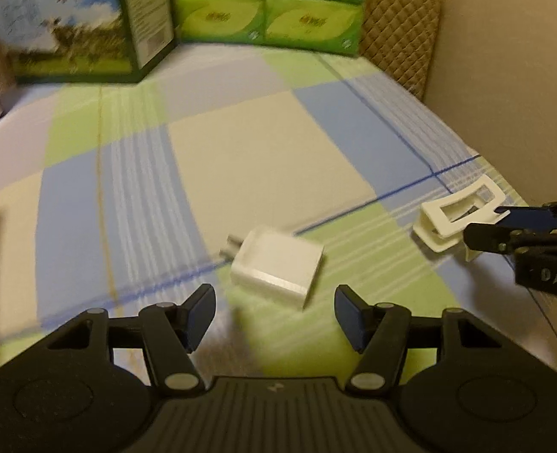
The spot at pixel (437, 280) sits 218 mm from the camera.
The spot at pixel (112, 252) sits 220 mm from the camera.
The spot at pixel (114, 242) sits 225 mm from the camera.
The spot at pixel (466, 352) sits 65 mm from the camera.
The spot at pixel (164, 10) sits 339 mm from the camera.
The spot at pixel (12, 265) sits 202 mm from the camera.
